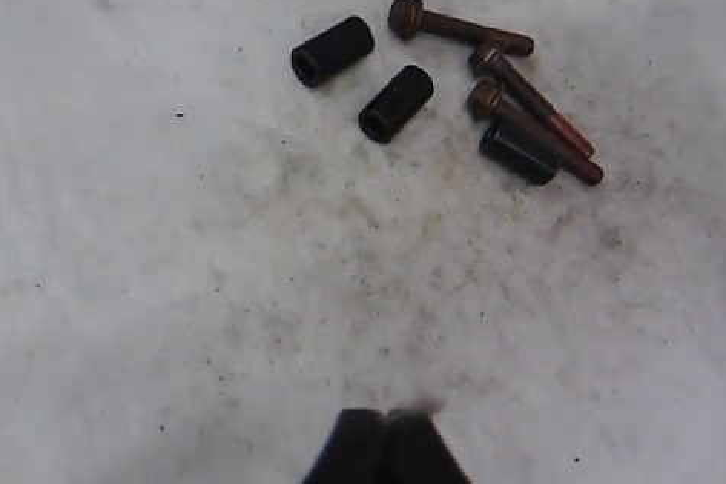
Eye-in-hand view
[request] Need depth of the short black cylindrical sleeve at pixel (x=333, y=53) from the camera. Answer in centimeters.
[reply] 31.8
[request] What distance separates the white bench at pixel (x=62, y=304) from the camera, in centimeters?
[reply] 26.4
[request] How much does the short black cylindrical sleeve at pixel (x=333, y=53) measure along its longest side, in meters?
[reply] 0.038
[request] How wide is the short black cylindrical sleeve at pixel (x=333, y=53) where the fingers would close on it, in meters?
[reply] 0.018
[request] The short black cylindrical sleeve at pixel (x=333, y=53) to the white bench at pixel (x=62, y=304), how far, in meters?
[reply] 0.147
